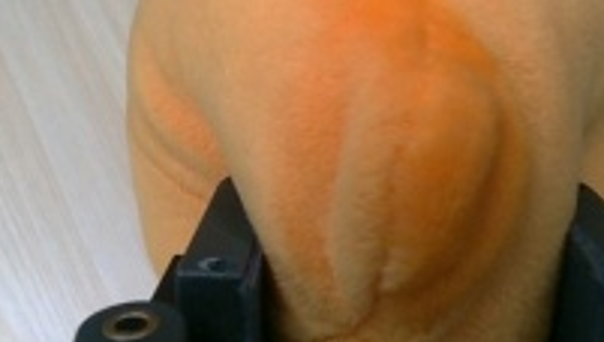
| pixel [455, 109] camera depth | 3 inches |
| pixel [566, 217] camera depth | 3 inches |
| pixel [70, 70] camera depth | 10 inches |
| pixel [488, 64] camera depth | 3 inches |
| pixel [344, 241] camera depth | 3 inches |
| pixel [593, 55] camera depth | 3 inches |
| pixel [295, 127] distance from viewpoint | 3 inches |
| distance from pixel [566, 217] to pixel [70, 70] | 9 inches |
